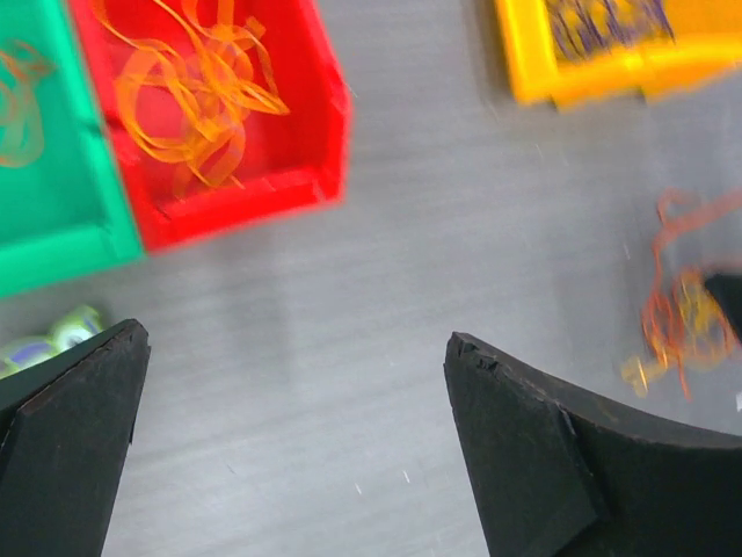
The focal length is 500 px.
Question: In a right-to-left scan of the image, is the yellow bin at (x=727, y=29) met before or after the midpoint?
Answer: before

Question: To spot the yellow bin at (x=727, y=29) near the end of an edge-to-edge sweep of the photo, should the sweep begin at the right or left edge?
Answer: left

